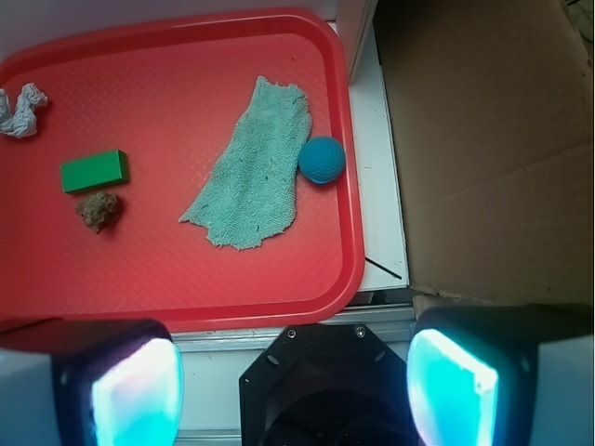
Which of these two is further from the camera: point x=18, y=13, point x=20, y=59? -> Point x=20, y=59.
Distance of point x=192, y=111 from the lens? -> 0.303 m.
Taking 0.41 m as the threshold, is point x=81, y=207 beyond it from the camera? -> No.
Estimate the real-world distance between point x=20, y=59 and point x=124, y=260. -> 0.265 m.
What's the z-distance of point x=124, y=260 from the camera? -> 0.291 m.
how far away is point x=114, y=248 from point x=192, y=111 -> 0.155 m.
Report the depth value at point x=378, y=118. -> 0.299 m.
